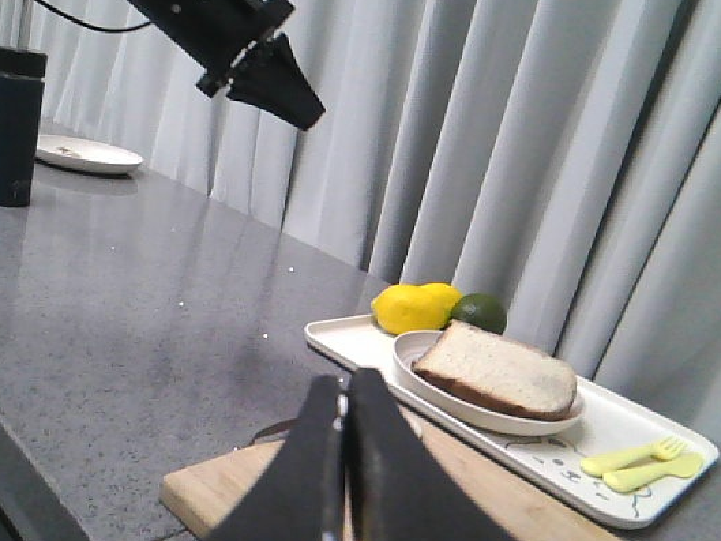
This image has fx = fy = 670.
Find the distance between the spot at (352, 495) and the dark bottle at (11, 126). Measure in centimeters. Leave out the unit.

95.7

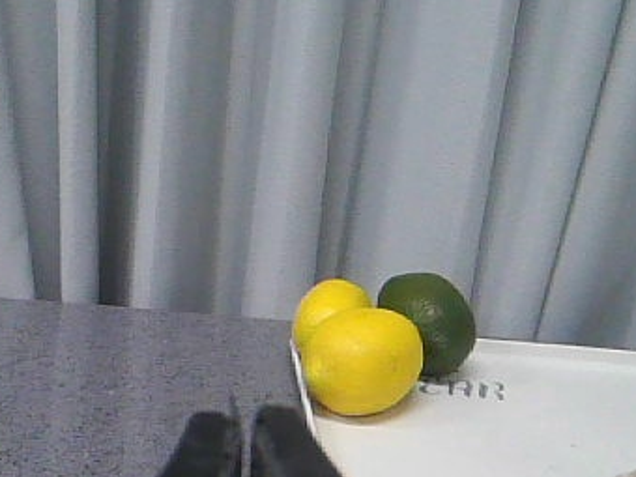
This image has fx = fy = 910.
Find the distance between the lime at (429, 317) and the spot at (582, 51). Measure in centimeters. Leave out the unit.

24.6

